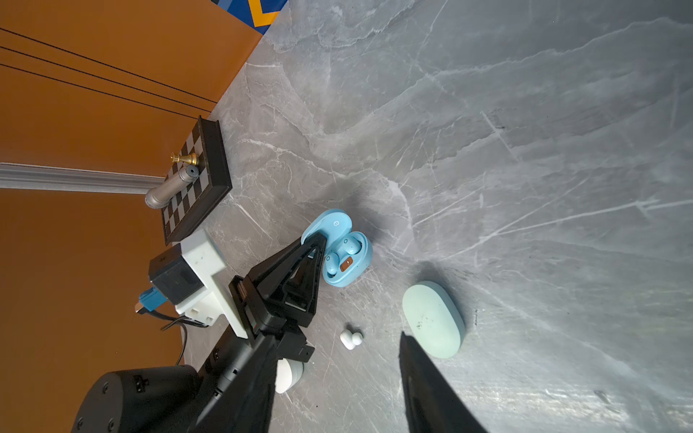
Would the open pale blue case at column 338, row 280 remain out of reach after the fingertips travel 6.3 cm straight toward it?
Options: No | Yes
Yes

Given a maximum fingertip travel of 10 cm, is the mint case at column 432, row 318 within reach of the gripper?
Options: No | Yes
No

